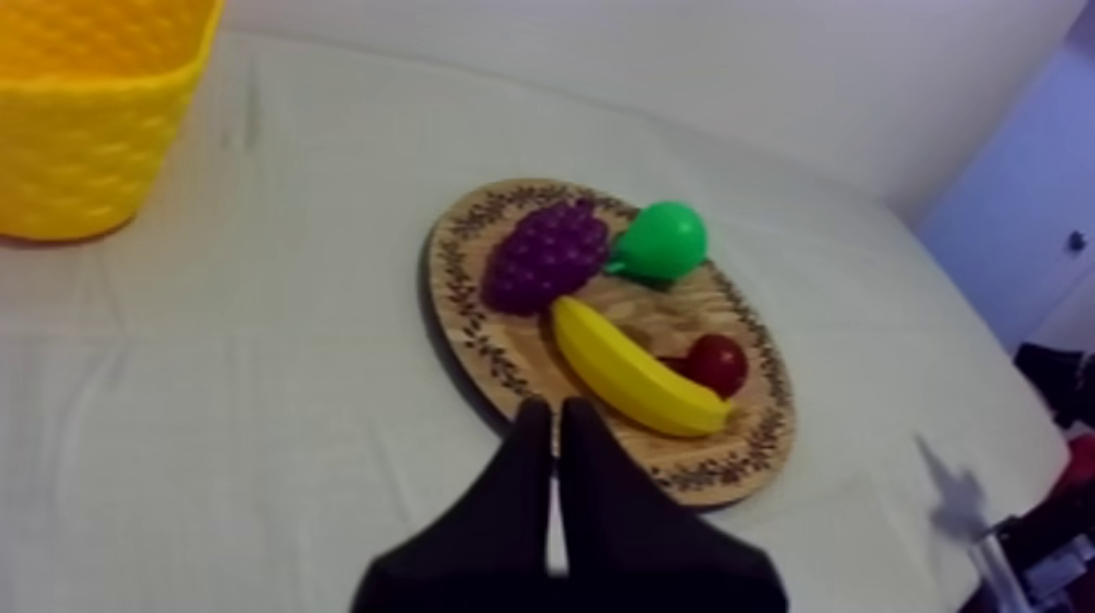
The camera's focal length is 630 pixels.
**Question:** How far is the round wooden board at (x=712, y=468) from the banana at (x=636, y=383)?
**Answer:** 8.1 centimetres

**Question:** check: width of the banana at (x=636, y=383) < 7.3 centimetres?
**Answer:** yes

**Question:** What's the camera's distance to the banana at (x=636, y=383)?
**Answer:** 39.2 centimetres

